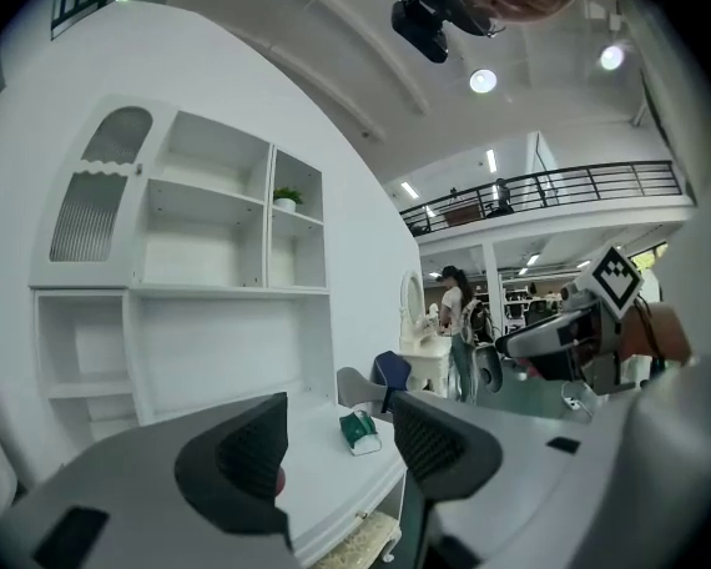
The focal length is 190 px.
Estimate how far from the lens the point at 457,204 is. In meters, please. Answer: 4.00
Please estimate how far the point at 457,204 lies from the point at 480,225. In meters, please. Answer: 0.85
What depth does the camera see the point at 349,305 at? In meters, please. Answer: 1.29
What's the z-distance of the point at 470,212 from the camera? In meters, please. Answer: 3.80
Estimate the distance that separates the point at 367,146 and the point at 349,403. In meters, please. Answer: 5.84
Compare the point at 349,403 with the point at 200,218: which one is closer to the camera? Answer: point at 200,218
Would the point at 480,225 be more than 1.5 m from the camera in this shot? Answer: Yes.
